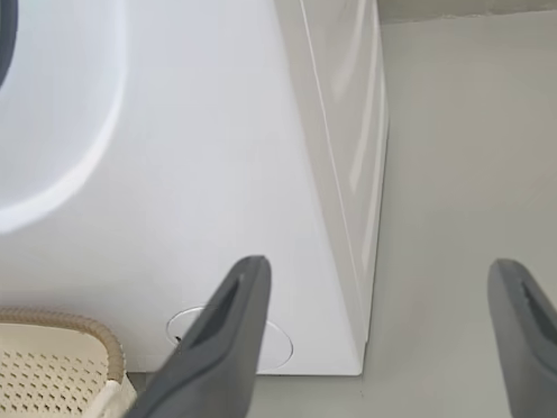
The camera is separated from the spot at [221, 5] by 0.256 metres.
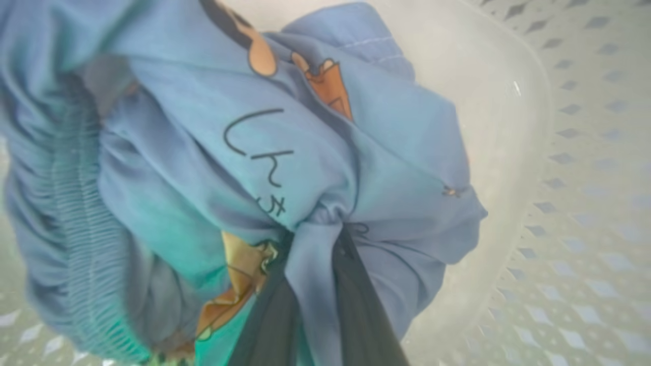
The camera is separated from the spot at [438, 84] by 0.142 metres.
